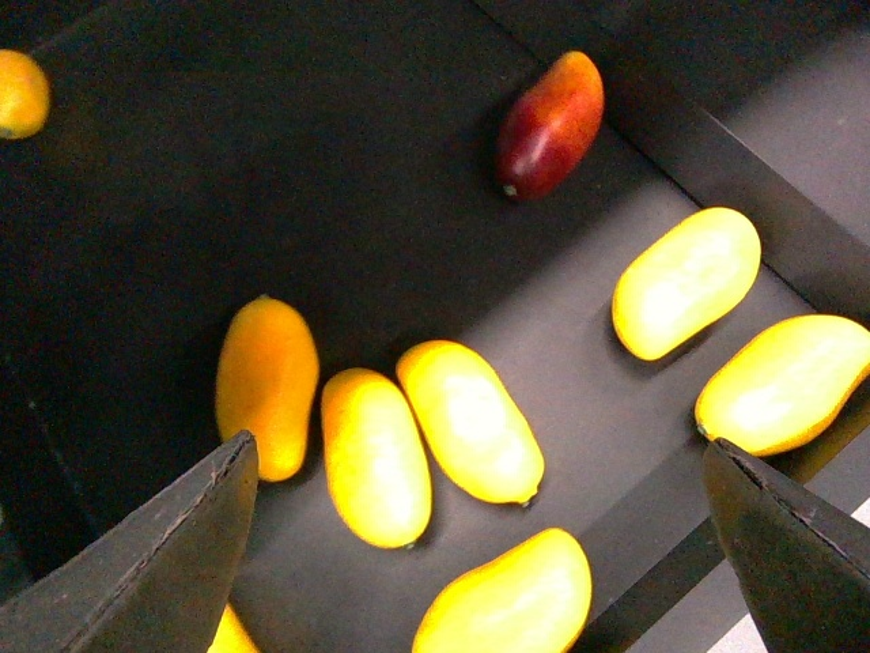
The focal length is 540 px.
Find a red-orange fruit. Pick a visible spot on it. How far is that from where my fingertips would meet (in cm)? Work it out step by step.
Where the fingertips would meet: pixel (478, 454), depth ≈ 10.0 cm
Red-orange fruit: pixel (551, 123), depth ≈ 37.3 cm
Forward = object depth − fingertip depth = 37.3 − 10.0 = 27.3 cm
Right of the fingertips ≈ 7.2 cm
Down from the fingertips ≈ -16.8 cm
Total distance = √(forward² + right² + down²) = √(27.3² + 7.2² + (-16.8)²) = 32.9 cm
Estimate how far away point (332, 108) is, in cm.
47.2
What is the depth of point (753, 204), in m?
0.355
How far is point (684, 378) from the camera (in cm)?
34.8
